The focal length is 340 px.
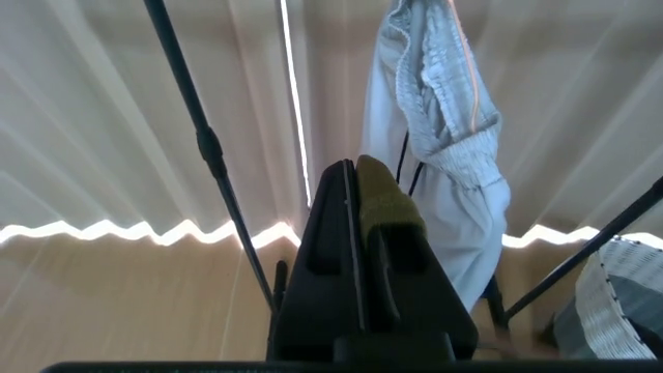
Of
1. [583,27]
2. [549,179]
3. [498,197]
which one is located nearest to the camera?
[498,197]

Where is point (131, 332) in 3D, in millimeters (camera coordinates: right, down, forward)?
(-714, 522, 1216)

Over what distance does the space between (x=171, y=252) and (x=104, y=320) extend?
1.073ft

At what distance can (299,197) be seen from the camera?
1.171m

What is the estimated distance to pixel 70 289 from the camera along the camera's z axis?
4.316 ft

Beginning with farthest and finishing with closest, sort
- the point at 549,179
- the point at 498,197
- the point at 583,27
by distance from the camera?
1. the point at 549,179
2. the point at 583,27
3. the point at 498,197

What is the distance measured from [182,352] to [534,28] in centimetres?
136.1

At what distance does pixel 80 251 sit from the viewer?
4.648ft

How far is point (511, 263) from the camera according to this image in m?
1.235

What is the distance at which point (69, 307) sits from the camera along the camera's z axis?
1276mm

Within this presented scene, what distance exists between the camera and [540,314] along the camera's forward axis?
44.95 inches

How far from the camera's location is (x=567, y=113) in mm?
764

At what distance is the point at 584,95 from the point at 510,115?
14.6cm

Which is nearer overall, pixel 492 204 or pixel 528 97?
pixel 492 204

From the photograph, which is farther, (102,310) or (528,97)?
(102,310)

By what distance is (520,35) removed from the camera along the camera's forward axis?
64.9 cm

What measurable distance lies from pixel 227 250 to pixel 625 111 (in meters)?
1.331

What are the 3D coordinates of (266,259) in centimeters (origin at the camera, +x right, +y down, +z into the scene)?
(-24.2, 28.1, 133.0)

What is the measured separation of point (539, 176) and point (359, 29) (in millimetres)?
640

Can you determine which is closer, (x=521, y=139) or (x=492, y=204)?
(x=492, y=204)

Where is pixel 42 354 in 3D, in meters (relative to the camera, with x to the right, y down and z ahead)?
(-0.998, 0.584, 1.178)

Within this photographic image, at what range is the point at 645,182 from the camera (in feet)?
2.884

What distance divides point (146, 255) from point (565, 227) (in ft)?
5.088
